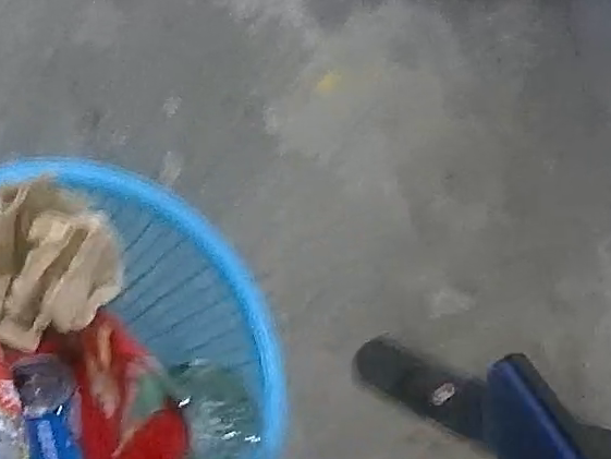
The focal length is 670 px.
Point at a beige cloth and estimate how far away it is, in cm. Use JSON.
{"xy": [47, 258], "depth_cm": 35.0}
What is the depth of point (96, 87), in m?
0.705
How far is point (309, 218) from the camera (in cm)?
78.1
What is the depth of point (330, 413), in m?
0.678
